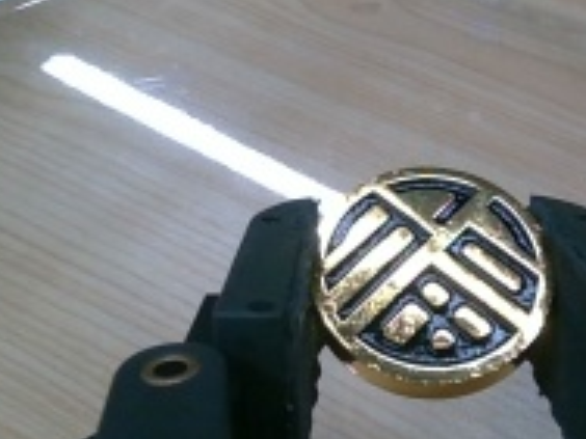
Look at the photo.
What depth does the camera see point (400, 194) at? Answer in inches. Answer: 4
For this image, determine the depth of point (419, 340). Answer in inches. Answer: 3
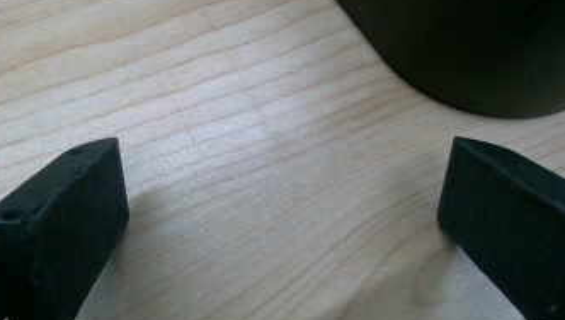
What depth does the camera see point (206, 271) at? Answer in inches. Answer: 4
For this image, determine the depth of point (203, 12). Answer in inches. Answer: 5
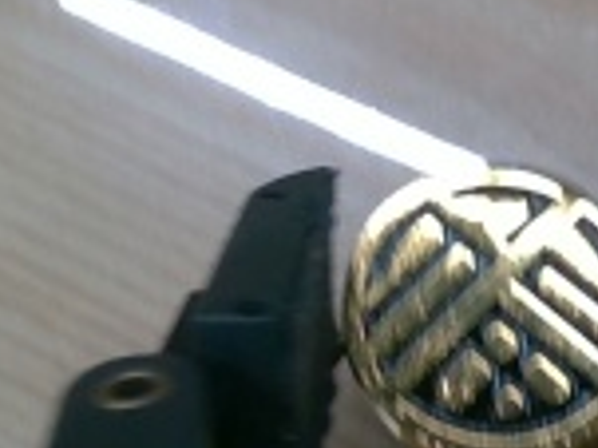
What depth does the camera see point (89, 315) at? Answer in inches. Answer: 5
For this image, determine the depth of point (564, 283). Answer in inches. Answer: 3
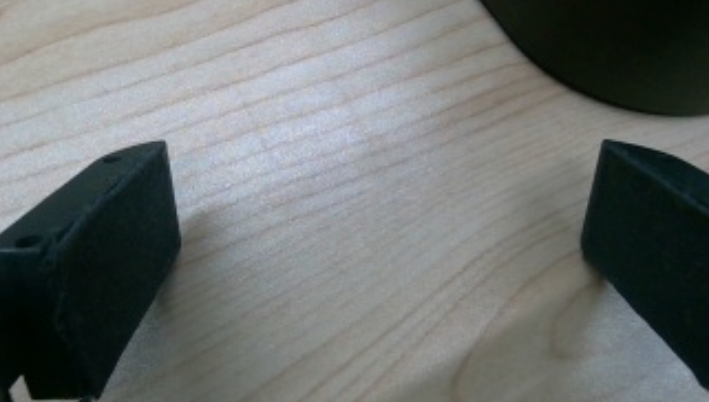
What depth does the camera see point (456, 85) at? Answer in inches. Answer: 4
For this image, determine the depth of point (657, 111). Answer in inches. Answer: 4
